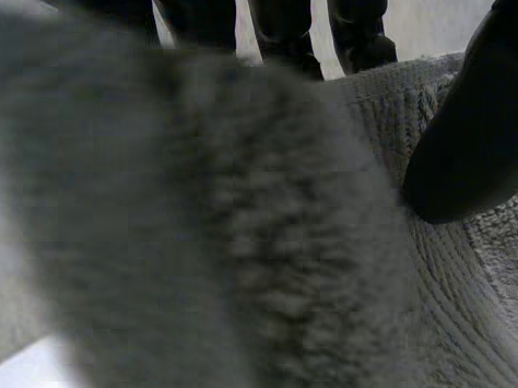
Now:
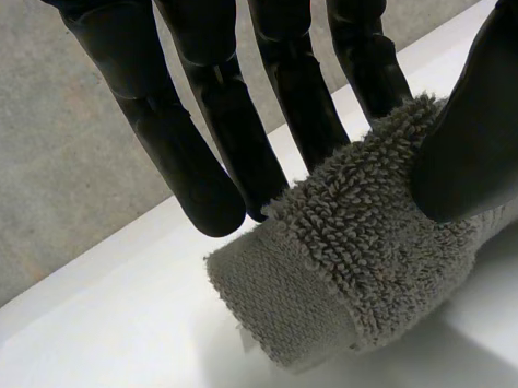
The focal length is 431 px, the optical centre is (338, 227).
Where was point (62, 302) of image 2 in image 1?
out of view
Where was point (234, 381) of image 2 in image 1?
out of view
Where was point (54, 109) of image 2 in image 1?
out of view
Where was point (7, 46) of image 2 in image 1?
out of view
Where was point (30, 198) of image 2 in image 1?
out of view
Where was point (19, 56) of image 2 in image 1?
out of view
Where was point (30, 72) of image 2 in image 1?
out of view
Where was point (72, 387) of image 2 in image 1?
out of view
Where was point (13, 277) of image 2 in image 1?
out of view
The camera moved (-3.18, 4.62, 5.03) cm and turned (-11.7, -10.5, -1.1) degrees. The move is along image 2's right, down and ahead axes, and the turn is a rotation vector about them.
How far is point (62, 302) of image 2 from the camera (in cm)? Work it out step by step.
Match in image 1: out of view, so can't triangulate
Depth by eye ≈ 40.9 cm
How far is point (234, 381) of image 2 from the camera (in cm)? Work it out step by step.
Match in image 1: out of view, so can't triangulate
Depth by eye ≈ 19.8 cm
